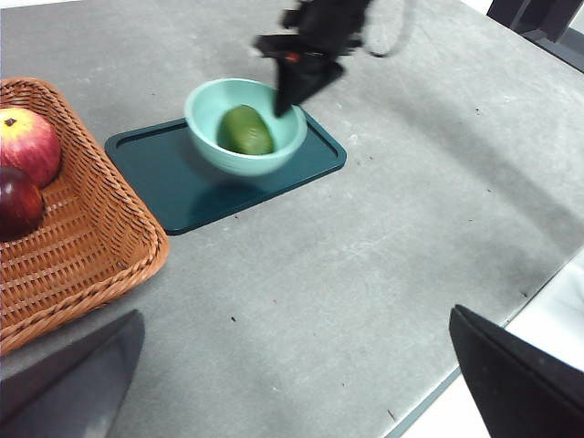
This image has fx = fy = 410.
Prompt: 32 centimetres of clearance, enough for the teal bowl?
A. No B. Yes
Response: B. Yes

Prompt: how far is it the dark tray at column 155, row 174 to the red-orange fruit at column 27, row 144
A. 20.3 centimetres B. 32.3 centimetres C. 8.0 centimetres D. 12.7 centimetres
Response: D. 12.7 centimetres

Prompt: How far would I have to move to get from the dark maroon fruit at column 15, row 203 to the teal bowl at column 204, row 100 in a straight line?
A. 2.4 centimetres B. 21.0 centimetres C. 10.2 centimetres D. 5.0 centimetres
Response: B. 21.0 centimetres

